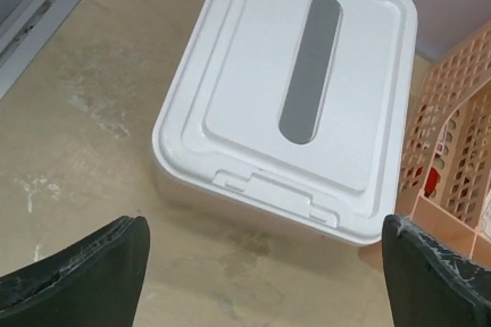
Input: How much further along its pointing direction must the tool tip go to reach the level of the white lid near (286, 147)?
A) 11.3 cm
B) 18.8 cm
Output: B
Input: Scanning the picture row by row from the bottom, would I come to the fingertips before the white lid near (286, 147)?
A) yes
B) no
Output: A
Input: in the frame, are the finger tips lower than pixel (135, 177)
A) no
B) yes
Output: B
